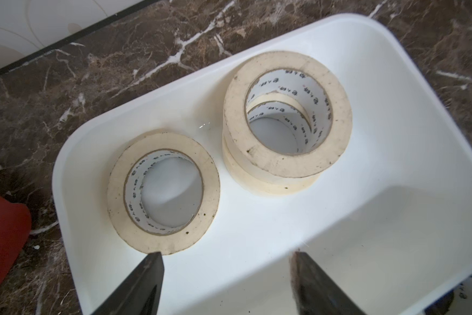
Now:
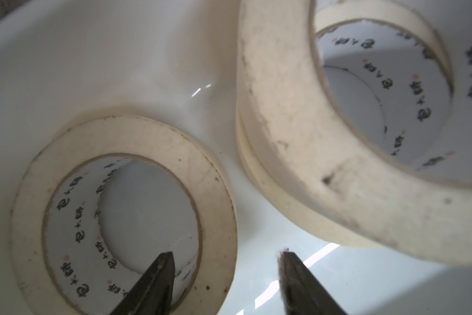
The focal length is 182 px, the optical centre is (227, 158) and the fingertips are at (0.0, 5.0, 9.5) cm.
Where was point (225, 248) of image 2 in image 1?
[214, 195]
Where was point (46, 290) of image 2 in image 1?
[122, 214]
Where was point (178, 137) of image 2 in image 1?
[195, 143]
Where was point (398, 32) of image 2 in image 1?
[290, 107]
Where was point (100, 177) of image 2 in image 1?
[148, 164]
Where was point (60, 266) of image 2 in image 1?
[128, 204]
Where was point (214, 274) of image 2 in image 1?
[208, 207]
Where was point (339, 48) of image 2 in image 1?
[271, 110]
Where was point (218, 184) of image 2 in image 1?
[212, 165]
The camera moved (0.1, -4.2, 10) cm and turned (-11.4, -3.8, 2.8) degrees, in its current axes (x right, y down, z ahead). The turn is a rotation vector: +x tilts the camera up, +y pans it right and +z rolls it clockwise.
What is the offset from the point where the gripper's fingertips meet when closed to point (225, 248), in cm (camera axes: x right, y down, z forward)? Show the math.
Match in image 1: (214, 195)
Lens distortion: small
Without the rotation = (214, 195) rotated by (11.4, 3.8, -2.8) degrees = (227, 159)
Shift in y = 159 - 248 = -89 px
Pixels from centre = 159 - 158 = 1 px
Depth = (focal length × move down - pixels from centre × move ahead) / shift = (182 × (-4.2) - 1 × 10) / (-89) = (-764.4 - 10) / (-89) = -774.4 / (-89) = 8.7 cm
Right of the camera ≈ -0.1 cm
Down from the camera ≈ 4.0 cm
From the fingertips = (right, down, depth) - fingertips = (-0.1, 4.0, 8.7) - (0.0, 5.0, 9.5) = (-0.1, -1.0, -0.8) cm
If I closed now, would that point be between the fingertips? maybe
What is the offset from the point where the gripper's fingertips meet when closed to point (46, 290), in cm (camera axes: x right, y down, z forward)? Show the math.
Match in image 1: (122, 214)
Lens distortion: small
Without the rotation = (122, 214) rotated by (11.4, 3.8, -2.8) degrees = (143, 179)
Shift in y = 179 - 290 = -111 px
Pixels from centre = 179 - 158 = 21 px
Depth = (focal length × move down - pixels from centre × move ahead) / shift = (182 × (-4.2) - 21 × 10) / (-111) = (-764.4 - 210) / (-111) = -974.4 / (-111) = 8.8 cm
Right of the camera ≈ -8.8 cm
Down from the camera ≈ 6.0 cm
From the fingertips = (right, down, depth) - fingertips = (-8.8, 6.0, 8.8) - (0.0, 5.0, 9.5) = (-8.8, 1.0, -0.7) cm
If I closed now, would that point be between the fingertips? no
